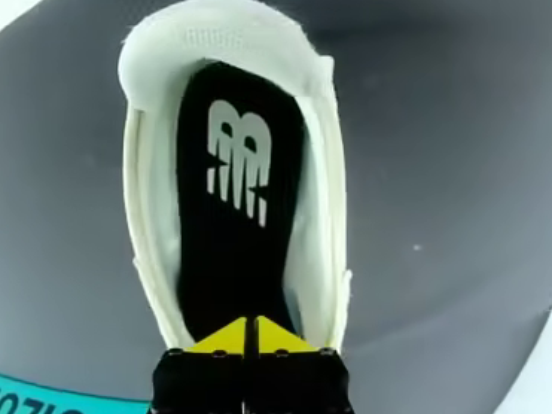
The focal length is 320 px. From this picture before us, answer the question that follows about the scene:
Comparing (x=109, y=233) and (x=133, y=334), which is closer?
(x=109, y=233)

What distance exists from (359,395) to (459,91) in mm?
298

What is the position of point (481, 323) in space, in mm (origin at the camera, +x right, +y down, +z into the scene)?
(208, 117, 251)

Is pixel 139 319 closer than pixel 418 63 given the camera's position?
No

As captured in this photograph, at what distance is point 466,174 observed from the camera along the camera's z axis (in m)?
0.190

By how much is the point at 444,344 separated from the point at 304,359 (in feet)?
0.837

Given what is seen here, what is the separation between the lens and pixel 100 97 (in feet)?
0.535

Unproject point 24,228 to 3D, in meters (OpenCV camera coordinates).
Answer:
(-0.206, 0.019, 0.198)

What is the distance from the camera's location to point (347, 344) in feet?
0.813

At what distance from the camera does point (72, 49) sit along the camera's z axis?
149 mm

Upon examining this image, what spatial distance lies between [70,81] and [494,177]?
300mm

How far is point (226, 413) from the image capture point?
6.3 cm

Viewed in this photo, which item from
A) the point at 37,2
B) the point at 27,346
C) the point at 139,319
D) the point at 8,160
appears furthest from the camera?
the point at 27,346

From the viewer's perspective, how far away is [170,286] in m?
0.119

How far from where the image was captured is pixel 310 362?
81mm

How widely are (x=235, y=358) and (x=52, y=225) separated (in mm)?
200

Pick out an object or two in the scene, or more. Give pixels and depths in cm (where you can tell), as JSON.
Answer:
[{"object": "black insole", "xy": [235, 209], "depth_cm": 14.6}, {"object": "table", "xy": [491, 133], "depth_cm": 17.8}, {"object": "white shoe", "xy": [152, 209]}]

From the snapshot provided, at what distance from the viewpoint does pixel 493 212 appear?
20.2 centimetres
